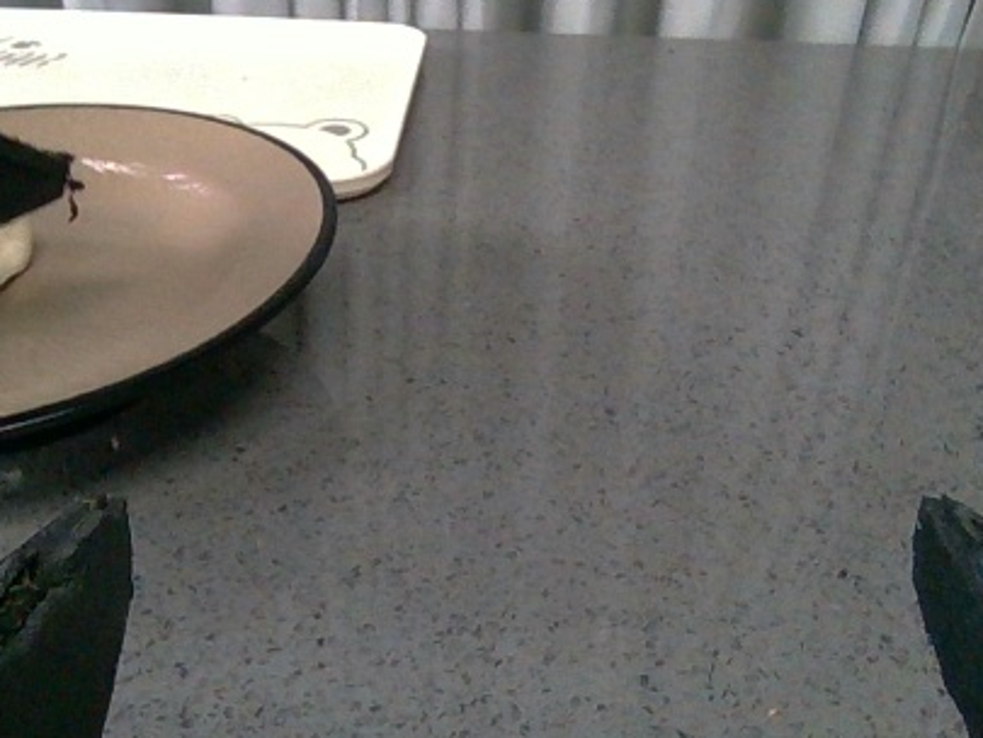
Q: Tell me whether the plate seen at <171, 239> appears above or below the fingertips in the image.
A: above
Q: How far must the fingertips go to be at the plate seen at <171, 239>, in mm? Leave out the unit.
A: 273
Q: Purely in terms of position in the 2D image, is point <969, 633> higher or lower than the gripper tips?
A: lower
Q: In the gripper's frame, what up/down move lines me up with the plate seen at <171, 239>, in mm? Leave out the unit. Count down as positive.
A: 84
